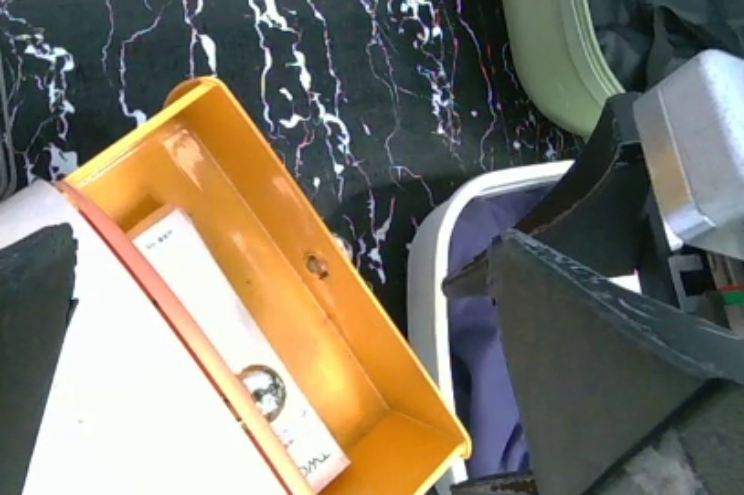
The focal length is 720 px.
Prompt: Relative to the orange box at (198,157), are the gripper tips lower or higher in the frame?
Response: lower

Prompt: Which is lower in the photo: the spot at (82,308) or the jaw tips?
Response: the spot at (82,308)

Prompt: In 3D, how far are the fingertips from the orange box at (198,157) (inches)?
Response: 9.5 inches

